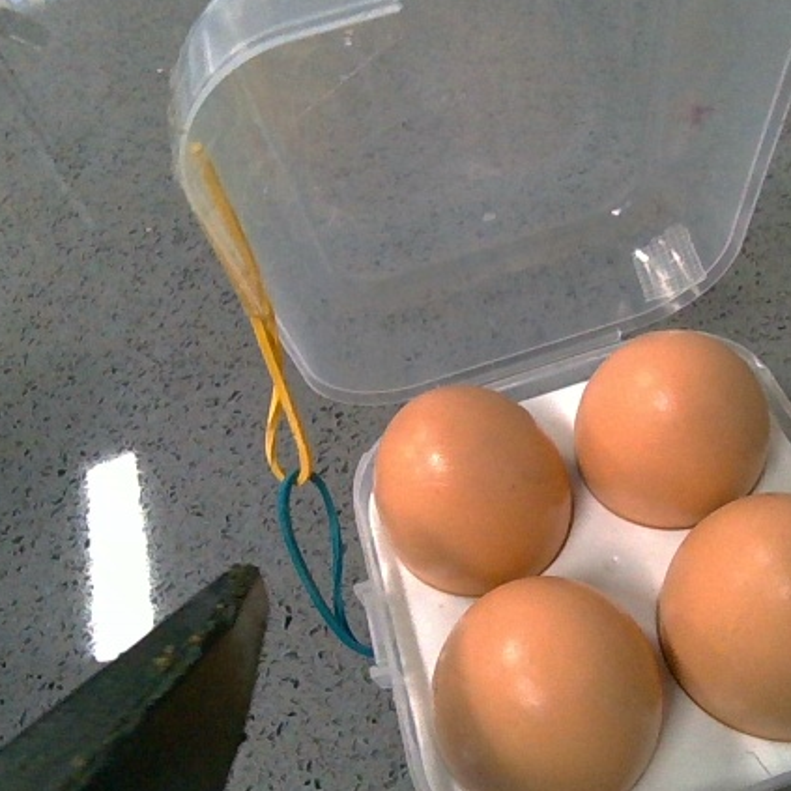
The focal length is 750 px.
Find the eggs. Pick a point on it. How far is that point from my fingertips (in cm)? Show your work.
Where the fingertips would meet: at (529, 589), depth: about 10.0 cm
Eggs: at (539, 591), depth: about 12.4 cm
Forward = object depth - fingertip depth = 12.4 - 10.0 = 2.4 cm
Right of the fingertips: about 0.4 cm
Down from the fingertips: about 0.6 cm
Straight-line distance = sqrt(forward^2 + right^2 + down^2) = sqrt(2.4^2 + 0.4^2 + 0.6^2) = 2.5 cm
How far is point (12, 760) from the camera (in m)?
0.065
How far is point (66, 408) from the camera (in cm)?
25.5
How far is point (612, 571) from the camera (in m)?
0.152
